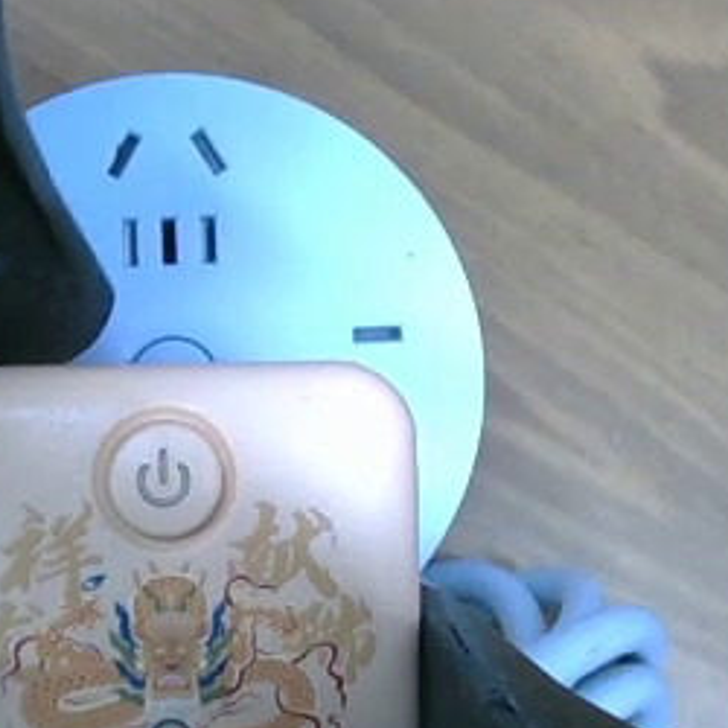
Query: To put the round white socket hub at the power button, which way in the frame must it move? Answer with up or down.
Result: down
Query: From what you can see, is the power button too wide to fit between fingers opened to 30 mm? (Y/N)
Result: N
Query: which direction does the round white socket hub have to move sideways to be centered in the pic?
Result: right
